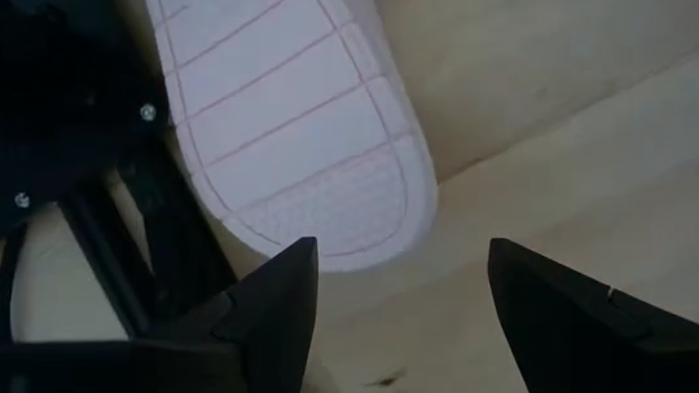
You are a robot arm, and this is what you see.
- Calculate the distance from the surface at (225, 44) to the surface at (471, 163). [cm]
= 14.1
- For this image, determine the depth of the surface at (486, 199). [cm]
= 23.4
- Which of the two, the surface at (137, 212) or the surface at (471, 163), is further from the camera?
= surface at (137, 212)
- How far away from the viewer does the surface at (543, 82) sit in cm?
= 21.7
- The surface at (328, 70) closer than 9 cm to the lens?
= Nope
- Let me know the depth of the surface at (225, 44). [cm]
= 19.0
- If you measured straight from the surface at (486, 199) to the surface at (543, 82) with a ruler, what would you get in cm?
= 7.0
